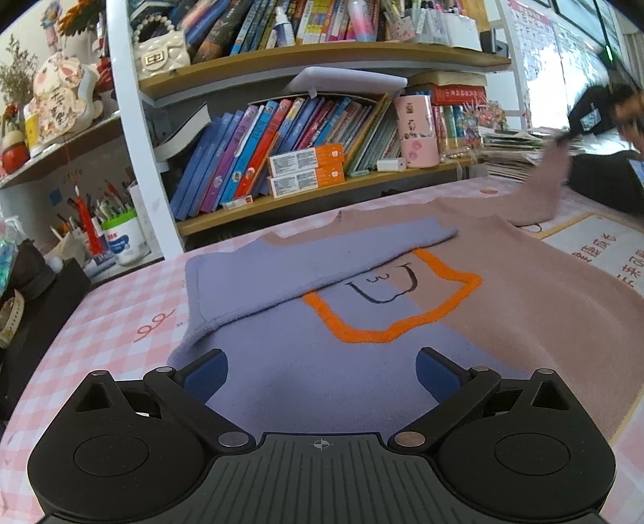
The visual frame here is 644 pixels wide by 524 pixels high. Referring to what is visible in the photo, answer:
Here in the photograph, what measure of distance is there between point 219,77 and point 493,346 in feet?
2.038

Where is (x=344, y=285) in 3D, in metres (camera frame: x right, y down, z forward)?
(0.020, 0.007, 0.274)

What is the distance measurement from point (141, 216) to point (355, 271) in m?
0.459

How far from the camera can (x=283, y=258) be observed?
34.4cm

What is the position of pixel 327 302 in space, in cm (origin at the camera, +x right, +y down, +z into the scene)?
(0.4, 2.1, 25.3)

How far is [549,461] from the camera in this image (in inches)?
1.63

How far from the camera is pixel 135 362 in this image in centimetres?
23.5

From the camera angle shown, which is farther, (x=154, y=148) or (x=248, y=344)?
(x=154, y=148)

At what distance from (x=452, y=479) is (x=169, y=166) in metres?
0.641

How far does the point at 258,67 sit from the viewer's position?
47.3 centimetres

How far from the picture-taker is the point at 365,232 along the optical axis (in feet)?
1.225

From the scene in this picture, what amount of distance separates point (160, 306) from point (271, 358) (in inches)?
8.04

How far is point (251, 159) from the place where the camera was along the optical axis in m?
0.549

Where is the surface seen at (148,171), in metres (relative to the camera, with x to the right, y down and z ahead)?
(-0.292, -0.180, 0.419)

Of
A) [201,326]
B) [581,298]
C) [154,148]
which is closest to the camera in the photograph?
[581,298]

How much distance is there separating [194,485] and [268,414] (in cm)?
12.3

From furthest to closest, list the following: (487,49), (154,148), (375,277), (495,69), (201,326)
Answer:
1. (495,69)
2. (487,49)
3. (154,148)
4. (375,277)
5. (201,326)

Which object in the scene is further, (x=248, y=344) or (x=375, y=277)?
(x=375, y=277)

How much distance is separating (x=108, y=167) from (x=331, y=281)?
717 mm

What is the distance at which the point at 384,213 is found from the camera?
0.436m

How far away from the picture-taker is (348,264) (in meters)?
0.301

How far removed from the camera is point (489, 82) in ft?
2.135

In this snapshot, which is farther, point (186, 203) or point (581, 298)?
point (186, 203)
